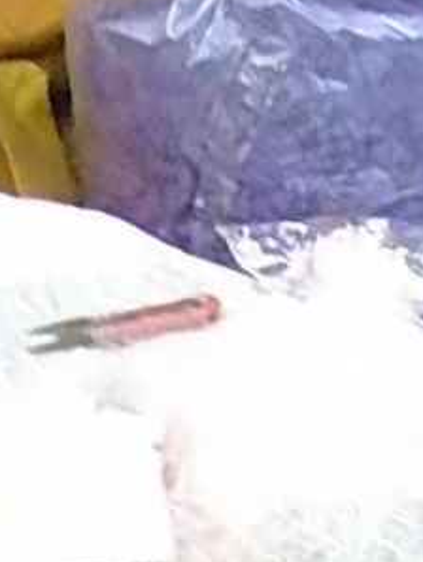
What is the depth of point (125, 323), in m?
0.644
